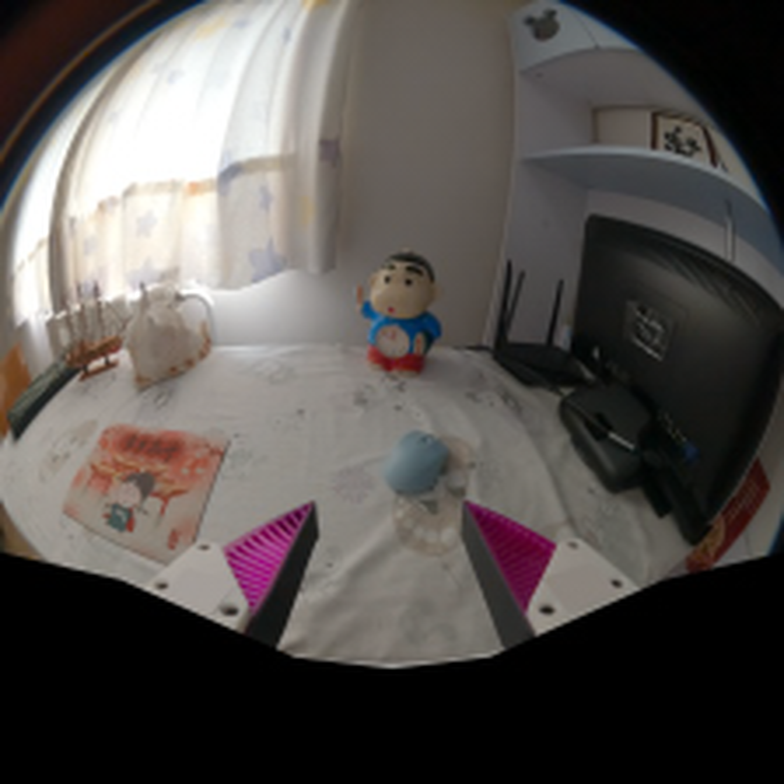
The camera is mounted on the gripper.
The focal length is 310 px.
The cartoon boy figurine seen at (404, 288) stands 20.4 cm high.
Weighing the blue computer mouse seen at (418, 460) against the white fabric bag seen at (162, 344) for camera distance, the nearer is the blue computer mouse.
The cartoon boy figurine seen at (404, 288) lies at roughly 47.6 cm from the camera.
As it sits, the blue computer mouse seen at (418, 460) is 3.9 cm tall.
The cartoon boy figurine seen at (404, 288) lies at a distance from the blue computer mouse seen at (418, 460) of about 27.7 cm.
